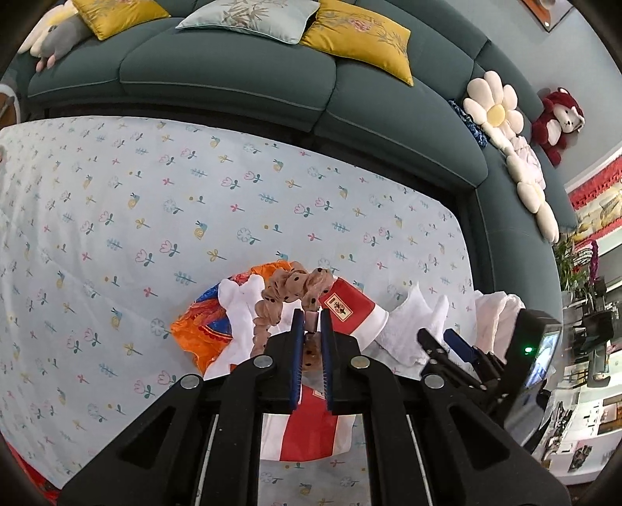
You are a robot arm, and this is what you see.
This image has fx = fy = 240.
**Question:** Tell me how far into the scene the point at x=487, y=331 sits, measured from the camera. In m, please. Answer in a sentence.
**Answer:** The point at x=487, y=331 lies at roughly 0.319 m from the camera.

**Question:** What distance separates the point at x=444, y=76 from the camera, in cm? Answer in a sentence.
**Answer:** The range from the camera to the point at x=444, y=76 is 82.2 cm.

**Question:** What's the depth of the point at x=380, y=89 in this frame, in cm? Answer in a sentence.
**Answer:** Looking through the camera, the point at x=380, y=89 is about 61.4 cm away.

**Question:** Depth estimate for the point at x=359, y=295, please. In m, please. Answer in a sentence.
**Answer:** The point at x=359, y=295 appears at a camera distance of 0.234 m.

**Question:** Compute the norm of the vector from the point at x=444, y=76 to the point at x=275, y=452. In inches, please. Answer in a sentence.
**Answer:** A straight line from the point at x=444, y=76 to the point at x=275, y=452 would be 57.0 in long.

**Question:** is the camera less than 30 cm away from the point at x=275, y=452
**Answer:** Yes.

